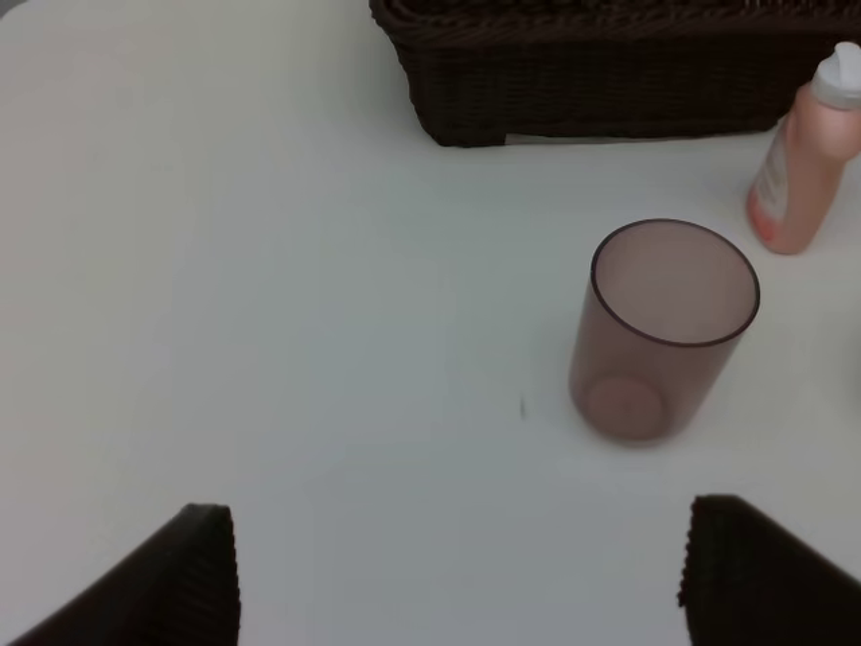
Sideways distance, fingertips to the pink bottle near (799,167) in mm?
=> 189 millimeters to the right.
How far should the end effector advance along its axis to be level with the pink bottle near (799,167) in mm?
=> ~330 millimeters.
